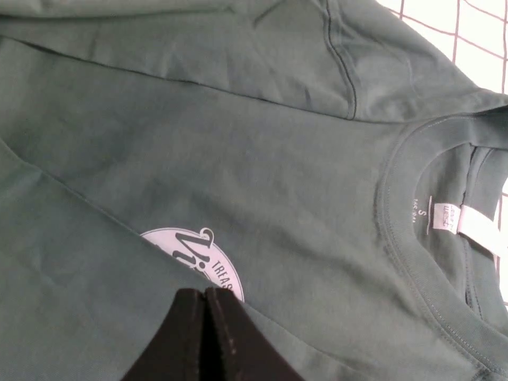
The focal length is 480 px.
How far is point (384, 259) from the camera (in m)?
0.30
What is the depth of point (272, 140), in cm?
30.8
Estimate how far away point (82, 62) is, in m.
0.30
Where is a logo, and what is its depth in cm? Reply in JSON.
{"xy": [189, 245], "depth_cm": 27.3}
